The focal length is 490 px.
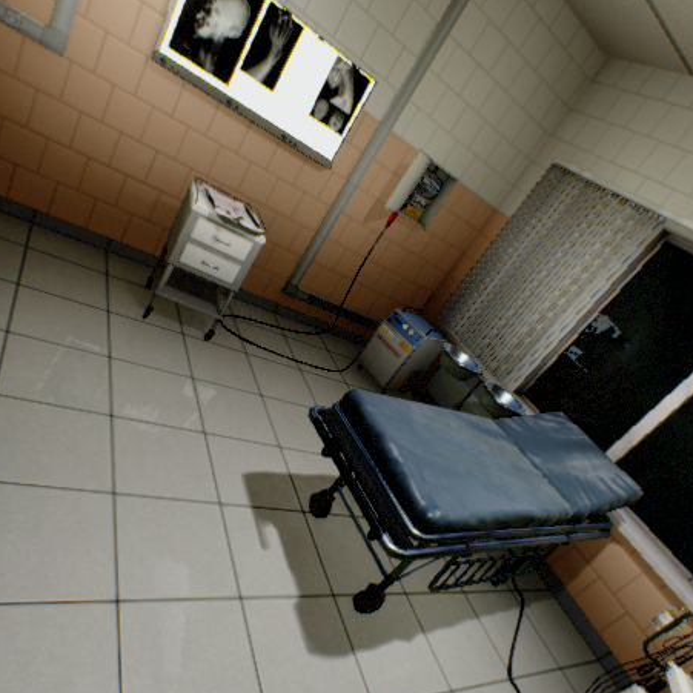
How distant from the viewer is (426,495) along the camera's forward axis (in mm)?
1857

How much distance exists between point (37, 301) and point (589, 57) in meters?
4.67

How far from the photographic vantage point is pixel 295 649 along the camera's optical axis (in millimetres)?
1929

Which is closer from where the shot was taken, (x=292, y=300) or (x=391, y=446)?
(x=391, y=446)

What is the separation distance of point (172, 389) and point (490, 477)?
186 centimetres

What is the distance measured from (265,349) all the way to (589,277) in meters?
2.57

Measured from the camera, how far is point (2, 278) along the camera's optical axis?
285 centimetres

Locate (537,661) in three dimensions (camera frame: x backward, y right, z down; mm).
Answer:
(-2707, 1101, 1827)

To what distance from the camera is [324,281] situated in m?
4.74

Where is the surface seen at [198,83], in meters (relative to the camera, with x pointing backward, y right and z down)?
(-3.37, -0.97, -1.70)

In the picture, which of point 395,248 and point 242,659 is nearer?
point 242,659

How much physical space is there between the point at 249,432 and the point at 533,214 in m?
3.12

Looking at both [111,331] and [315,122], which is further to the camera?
[315,122]

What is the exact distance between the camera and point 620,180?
402 centimetres

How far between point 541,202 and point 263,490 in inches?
137

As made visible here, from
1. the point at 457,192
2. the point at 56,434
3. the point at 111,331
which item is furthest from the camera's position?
the point at 457,192

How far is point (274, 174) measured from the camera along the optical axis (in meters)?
4.00

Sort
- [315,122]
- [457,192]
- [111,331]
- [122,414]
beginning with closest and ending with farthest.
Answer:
[122,414], [111,331], [315,122], [457,192]

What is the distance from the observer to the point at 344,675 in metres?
1.95

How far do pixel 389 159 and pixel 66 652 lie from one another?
3970mm

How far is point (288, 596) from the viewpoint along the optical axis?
212cm

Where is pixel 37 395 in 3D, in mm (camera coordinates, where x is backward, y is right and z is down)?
(-2283, -1456, 239)

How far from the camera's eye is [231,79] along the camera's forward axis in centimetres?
344
